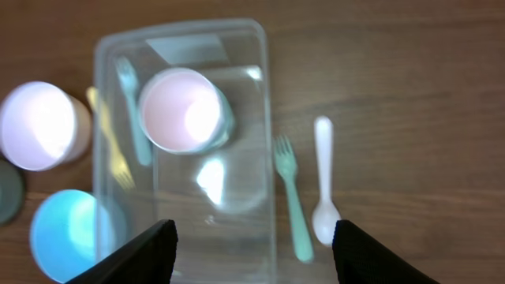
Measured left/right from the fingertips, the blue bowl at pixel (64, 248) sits 26.4 cm left.
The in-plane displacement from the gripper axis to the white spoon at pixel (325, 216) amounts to 9.2 cm right and 14.6 cm down.
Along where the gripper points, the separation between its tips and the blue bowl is 19.0 cm.
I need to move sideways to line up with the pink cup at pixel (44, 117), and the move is 30.9 cm left.
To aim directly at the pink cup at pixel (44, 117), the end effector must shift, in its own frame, down.
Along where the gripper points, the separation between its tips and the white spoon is 17.9 cm.
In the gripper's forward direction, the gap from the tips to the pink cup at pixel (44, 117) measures 28.4 cm.
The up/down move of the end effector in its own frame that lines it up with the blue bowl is 21.6 cm down.
